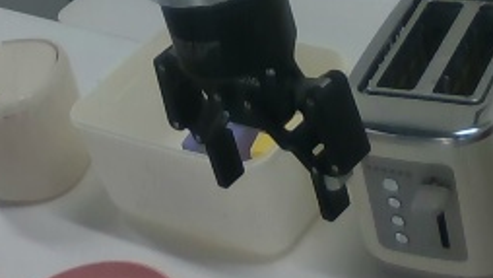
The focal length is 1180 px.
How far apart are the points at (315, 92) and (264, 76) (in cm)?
3.6
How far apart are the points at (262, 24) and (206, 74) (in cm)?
4.6
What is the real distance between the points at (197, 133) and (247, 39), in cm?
12.4
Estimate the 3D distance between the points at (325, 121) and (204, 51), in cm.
8.1
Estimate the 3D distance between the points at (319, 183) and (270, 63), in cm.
8.8
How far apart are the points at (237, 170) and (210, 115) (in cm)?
7.1
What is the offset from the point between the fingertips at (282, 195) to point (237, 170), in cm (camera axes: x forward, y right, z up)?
2.8, -3.0, 1.4
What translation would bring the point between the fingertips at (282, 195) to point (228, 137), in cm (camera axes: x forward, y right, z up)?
1.5, -3.6, 3.7
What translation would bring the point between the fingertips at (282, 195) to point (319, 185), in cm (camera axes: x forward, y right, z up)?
-5.1, 2.1, 1.2
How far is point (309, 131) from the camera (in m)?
0.717
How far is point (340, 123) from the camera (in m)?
0.690
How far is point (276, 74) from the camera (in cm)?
69.4
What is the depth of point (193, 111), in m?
0.788
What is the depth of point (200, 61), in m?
0.686
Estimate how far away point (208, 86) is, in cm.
74.0
